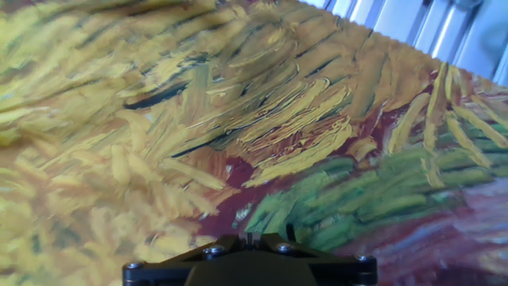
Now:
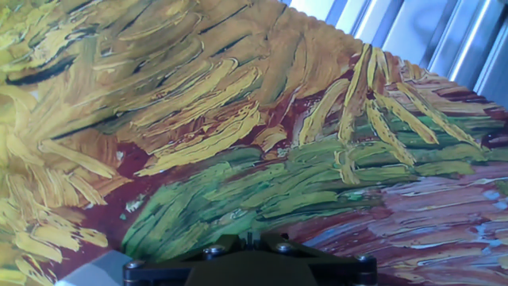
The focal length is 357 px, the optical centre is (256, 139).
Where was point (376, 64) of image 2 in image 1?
[452, 80]
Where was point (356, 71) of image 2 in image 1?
[436, 86]
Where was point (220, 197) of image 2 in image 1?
[319, 203]
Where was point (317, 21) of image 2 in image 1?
[400, 43]
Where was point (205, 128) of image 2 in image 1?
[302, 141]
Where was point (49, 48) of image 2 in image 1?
[161, 75]
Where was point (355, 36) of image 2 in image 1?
[433, 56]
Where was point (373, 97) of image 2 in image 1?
[451, 108]
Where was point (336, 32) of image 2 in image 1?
[417, 52]
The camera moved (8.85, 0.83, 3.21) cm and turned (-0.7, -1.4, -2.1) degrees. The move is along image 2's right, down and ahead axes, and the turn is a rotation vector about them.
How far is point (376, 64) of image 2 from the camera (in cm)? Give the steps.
Same point in image 1: (452, 80)
Lens distortion: small
With the camera's turn undone = (452, 80) rotated by (0.7, 1.4, 2.1) degrees = (466, 82)
Shift in x = 466 - 376 = 90 px
Pixels from centre = 466 - 256 = 210 px
Depth = (focal length * move right - pixels from centre * move ahead) / shift = (357 * 8.85 - 210 * 3.21) / 90 = (3159.45 - 674.1) / 90 = 2485.35 / 90 = 27.6 cm
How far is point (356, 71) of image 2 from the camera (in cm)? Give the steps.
Same point in image 1: (436, 86)
Lens distortion: small
With the camera's turn undone = (436, 86) rotated by (0.7, 1.4, 2.1) degrees = (449, 88)
Shift in x = 449 - 356 = 93 px
Pixels from centre = 449 - 256 = 193 px
Depth = (focal length * move right - pixels from centre * move ahead) / shift = (357 * 8.85 - 193 * 3.21) / 93 = (3159.45 - 619.53) / 93 = 2539.92 / 93 = 27.3 cm
